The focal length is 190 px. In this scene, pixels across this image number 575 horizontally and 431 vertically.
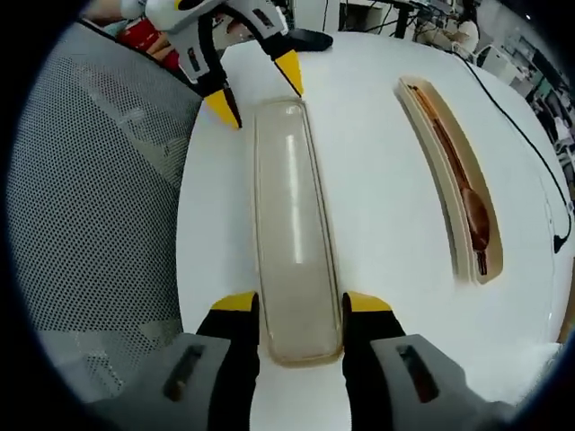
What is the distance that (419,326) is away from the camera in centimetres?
10.4

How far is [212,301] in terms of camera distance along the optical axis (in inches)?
5.00

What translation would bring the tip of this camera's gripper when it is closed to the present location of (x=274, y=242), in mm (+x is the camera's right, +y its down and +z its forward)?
(-28, -32, 7)

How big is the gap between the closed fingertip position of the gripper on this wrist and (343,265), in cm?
2.7

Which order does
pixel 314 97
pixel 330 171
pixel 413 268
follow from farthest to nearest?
1. pixel 314 97
2. pixel 330 171
3. pixel 413 268

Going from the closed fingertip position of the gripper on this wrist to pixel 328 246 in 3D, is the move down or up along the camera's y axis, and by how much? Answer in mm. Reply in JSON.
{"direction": "up", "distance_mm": 30}

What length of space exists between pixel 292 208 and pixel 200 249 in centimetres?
8.4

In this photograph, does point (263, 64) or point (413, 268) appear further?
point (263, 64)

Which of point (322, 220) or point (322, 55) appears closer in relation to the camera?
point (322, 220)

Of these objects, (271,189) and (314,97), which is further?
(314,97)

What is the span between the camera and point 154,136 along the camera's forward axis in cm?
15.5

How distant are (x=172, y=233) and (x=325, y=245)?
0.518ft

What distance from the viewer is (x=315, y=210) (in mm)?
140

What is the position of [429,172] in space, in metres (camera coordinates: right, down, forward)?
(0.122, -0.035, 0.144)

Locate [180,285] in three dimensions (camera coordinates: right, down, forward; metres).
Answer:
(-0.102, 0.066, 0.133)

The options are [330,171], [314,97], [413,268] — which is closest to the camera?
[413,268]

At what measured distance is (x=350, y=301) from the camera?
0.300 feet

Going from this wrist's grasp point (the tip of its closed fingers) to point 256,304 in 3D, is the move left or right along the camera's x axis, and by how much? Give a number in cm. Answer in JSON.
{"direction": "left", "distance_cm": 3.4}

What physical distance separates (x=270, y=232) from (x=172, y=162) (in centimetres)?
14.8

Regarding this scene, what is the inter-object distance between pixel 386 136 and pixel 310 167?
8.4cm

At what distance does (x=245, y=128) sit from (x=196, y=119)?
0.08 metres

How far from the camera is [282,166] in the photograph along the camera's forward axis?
0.15 meters

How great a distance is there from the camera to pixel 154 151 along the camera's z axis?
155 millimetres

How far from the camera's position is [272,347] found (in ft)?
0.36

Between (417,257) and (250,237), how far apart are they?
0.13 metres

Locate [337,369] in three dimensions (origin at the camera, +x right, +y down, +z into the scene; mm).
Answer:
(30, 118, 101)

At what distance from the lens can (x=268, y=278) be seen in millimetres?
126
